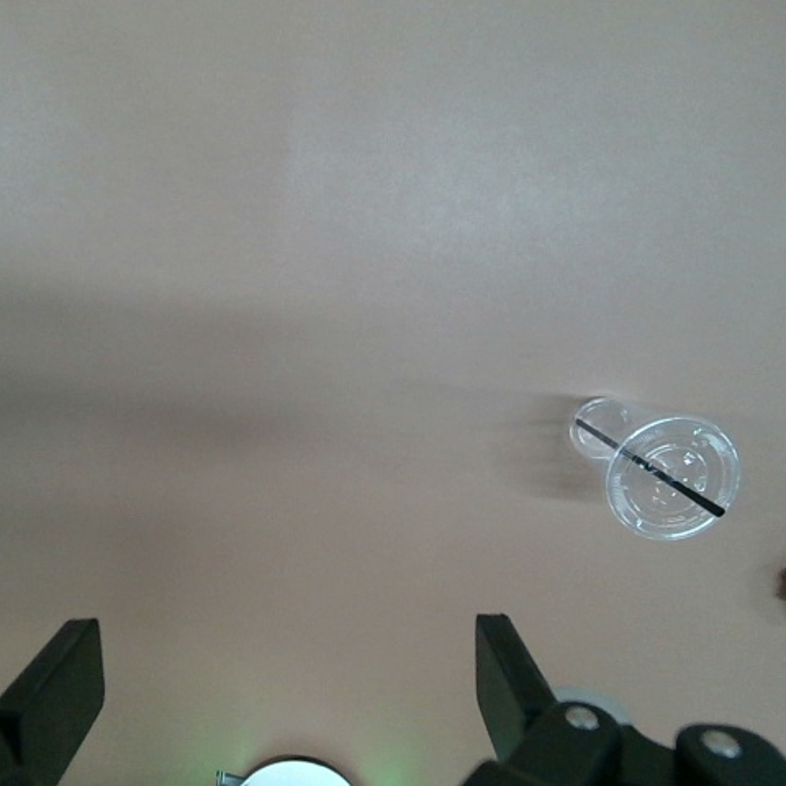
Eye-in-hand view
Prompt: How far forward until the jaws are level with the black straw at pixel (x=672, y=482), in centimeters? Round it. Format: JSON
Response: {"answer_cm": 32}

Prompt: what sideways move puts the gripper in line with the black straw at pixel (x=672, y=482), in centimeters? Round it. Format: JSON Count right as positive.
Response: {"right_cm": 28}

